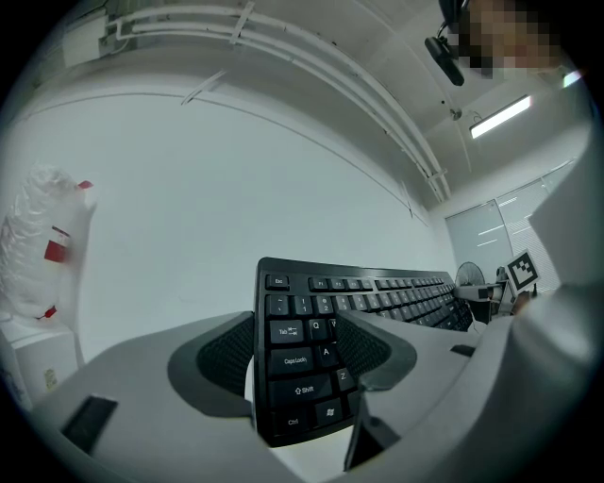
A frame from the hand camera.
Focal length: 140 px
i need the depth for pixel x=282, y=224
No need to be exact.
approximately 25 inches
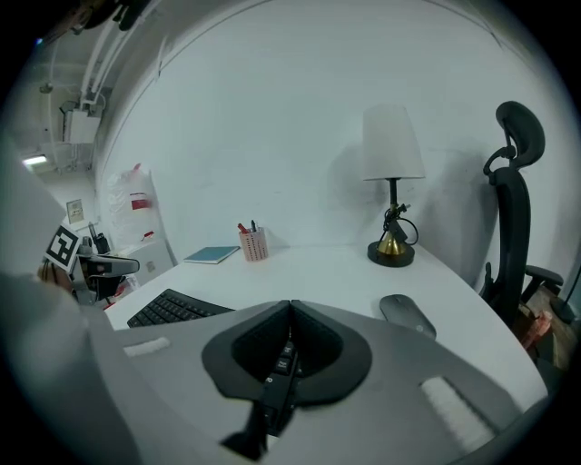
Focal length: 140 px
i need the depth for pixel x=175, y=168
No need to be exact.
approximately 23 inches
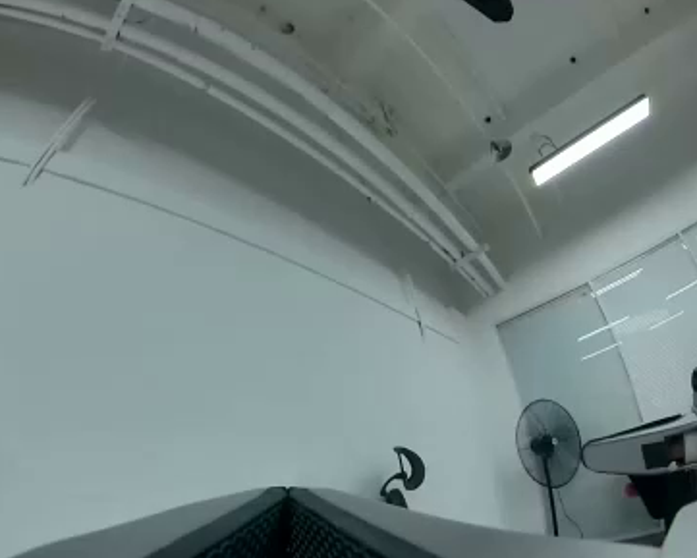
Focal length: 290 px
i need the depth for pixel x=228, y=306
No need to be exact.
approximately 44 inches
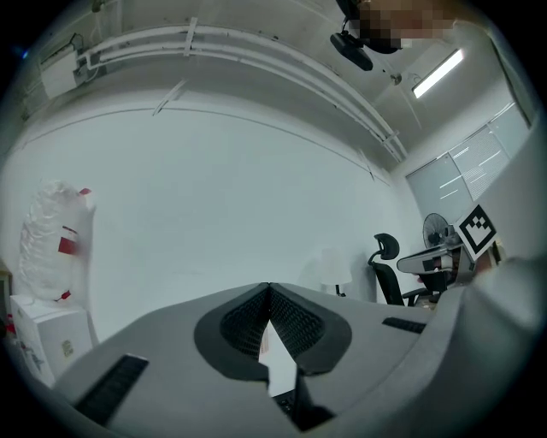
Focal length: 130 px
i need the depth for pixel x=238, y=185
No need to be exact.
approximately 27 inches
